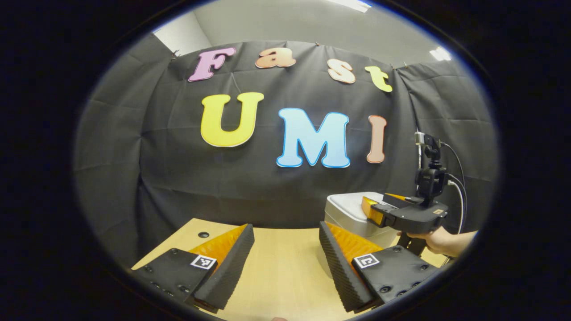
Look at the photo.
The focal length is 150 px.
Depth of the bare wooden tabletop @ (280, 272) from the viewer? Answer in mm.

About 361mm.

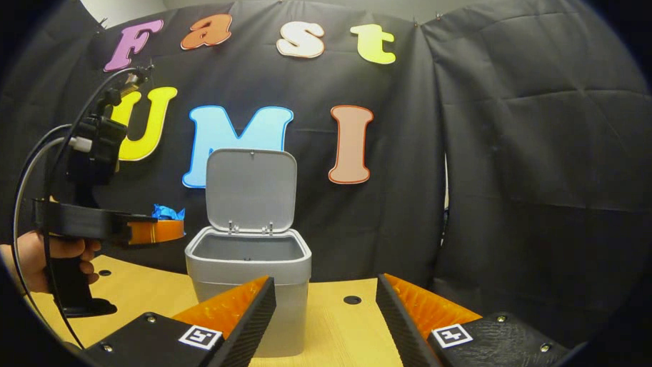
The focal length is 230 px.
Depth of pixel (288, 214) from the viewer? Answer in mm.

About 489mm.

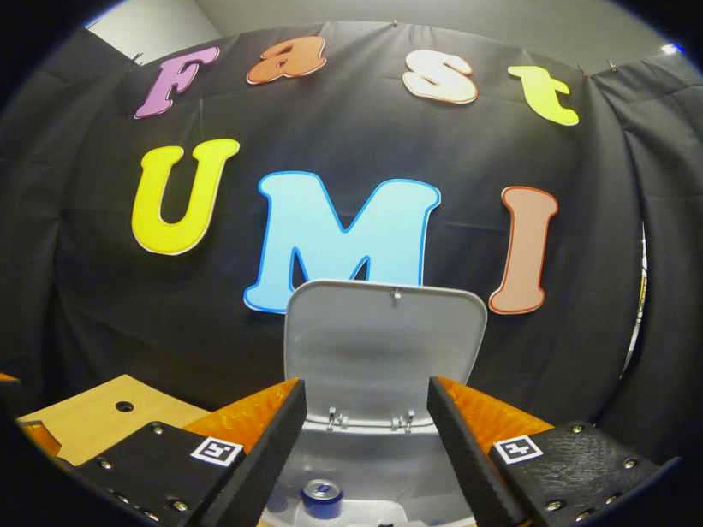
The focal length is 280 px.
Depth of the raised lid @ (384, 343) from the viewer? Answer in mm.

About 237mm.

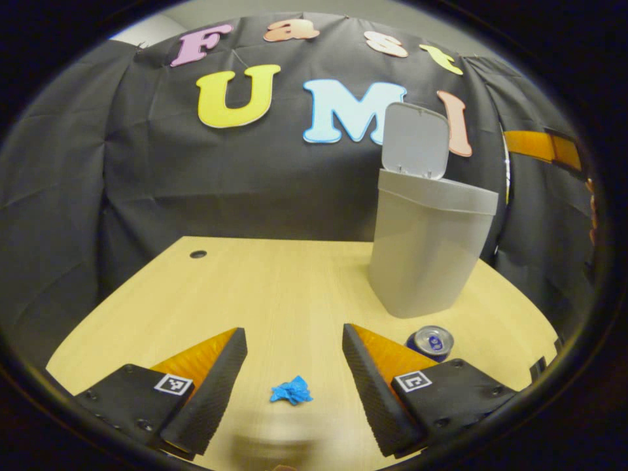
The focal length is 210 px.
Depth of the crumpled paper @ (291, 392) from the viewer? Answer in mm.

About 200mm.

